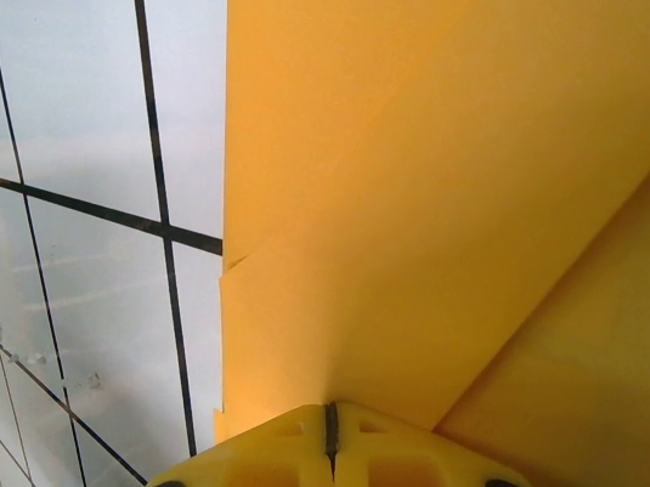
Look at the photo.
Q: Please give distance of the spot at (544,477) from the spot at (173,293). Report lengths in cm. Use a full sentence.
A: The Euclidean distance from the spot at (544,477) to the spot at (173,293) measures 9.3cm.
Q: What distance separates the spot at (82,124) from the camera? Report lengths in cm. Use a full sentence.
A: From the lens, the spot at (82,124) is about 13.6cm away.
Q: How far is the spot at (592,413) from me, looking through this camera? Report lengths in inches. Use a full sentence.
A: In this image, the depth of the spot at (592,413) is roughly 2.4in.
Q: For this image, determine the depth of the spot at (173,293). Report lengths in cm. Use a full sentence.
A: From where the picture was taken, the spot at (173,293) is about 12.5cm away.
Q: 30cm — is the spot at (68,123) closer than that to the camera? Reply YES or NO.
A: YES
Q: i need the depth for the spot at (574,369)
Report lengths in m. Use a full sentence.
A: Along the camera's viewing axis, the spot at (574,369) is 0.061m out.
